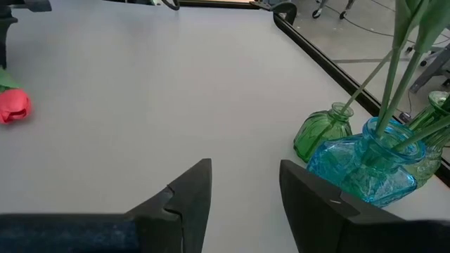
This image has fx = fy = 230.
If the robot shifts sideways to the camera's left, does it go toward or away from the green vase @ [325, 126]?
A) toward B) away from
B)
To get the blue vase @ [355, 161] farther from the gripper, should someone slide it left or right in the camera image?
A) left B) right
B)
